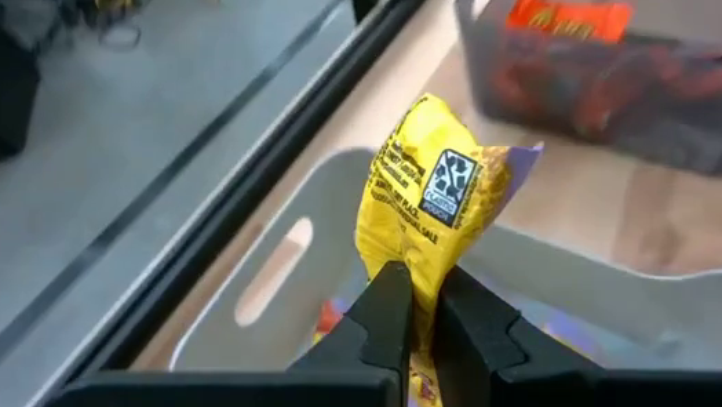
Length of the straight line joining point (332, 123) and point (332, 29) in feet?
6 ft
I'm trying to tell which is farther from the camera, point (332, 123) or point (106, 244).
point (106, 244)
Between point (11, 39) and point (234, 26), how far is it in feet?
3 ft
Guess how far point (568, 170) is from the lens. Report lengths in feet.
1 ft
How far is point (11, 39) from me, looking through this camera in feet?
7 ft
Depth reading at point (255, 184) in feet?
1 ft
Distance of point (255, 184) relative to point (106, 244) in feet?
5 ft
I want to know how far point (234, 26) is from the camera. Report lengths in feet.
7 ft
